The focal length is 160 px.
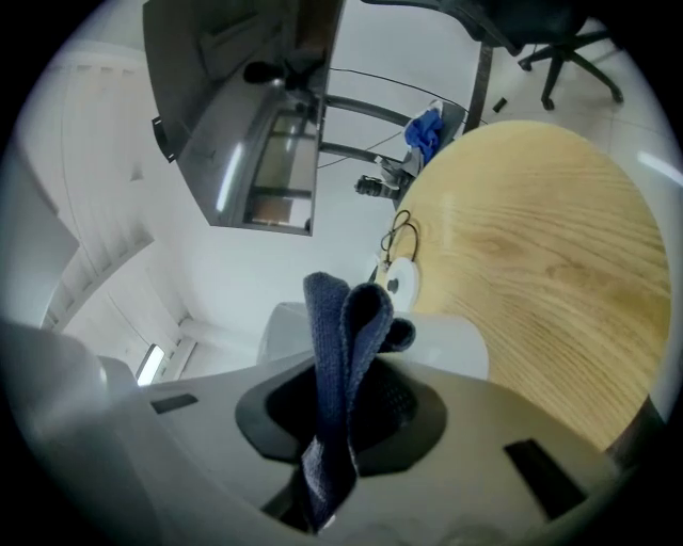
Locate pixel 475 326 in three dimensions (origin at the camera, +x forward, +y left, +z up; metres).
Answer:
(0.160, -0.159, -0.068)

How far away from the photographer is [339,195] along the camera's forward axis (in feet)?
3.28

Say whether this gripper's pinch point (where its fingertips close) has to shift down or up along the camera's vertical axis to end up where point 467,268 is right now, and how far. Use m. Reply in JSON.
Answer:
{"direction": "up", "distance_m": 0.057}

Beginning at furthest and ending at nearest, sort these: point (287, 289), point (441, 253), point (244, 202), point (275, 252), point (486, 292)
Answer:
point (287, 289)
point (275, 252)
point (244, 202)
point (441, 253)
point (486, 292)

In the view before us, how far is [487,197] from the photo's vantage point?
16.3cm

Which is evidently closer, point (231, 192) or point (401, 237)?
point (401, 237)

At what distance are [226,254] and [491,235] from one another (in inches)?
63.01

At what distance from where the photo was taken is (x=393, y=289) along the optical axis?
35.9cm

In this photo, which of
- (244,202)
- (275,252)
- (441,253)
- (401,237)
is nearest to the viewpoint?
(441,253)

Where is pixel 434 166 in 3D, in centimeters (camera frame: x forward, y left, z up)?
(28.3, -19.2, 22.4)

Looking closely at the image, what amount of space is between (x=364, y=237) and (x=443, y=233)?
37.53 inches

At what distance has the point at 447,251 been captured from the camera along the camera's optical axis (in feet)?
0.78

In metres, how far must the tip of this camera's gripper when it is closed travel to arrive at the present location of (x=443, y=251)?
0.24

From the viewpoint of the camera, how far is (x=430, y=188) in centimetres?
30.0

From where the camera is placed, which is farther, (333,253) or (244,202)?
(333,253)

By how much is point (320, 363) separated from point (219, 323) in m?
2.48

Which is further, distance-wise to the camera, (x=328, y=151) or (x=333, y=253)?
(x=333, y=253)

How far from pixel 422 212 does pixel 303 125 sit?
0.50 m

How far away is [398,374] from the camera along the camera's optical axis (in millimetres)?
72

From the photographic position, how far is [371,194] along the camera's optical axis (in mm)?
657

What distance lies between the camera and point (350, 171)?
0.91m

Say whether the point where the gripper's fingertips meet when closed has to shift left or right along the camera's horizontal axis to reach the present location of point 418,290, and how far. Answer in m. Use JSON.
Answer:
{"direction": "right", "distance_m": 0.152}

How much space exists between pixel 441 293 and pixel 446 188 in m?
0.19

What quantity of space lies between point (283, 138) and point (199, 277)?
1653 mm

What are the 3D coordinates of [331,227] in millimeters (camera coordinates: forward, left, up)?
(1130, 100, 314)

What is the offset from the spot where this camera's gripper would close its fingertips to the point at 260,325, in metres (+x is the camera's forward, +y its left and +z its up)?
(1.674, 1.024, -0.614)

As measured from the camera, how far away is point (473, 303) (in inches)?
6.87
